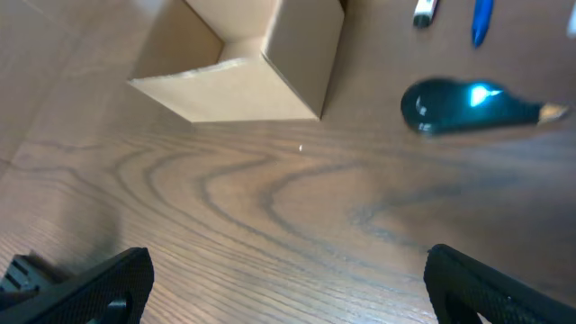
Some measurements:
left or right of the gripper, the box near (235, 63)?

left

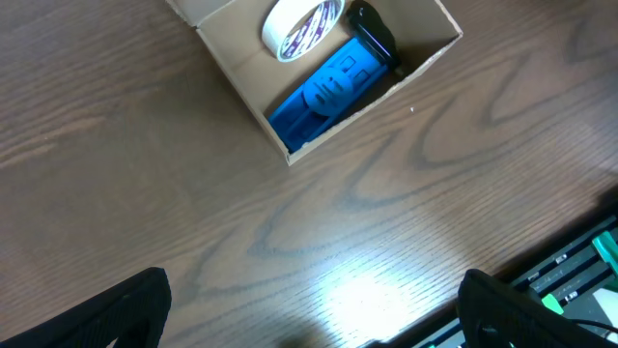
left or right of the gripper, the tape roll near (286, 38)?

left

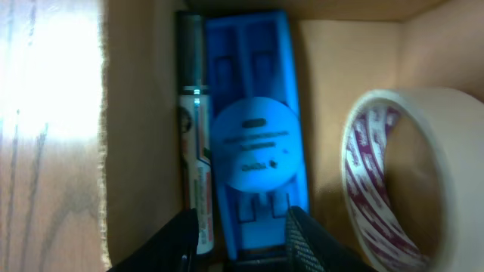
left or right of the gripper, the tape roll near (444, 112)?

right

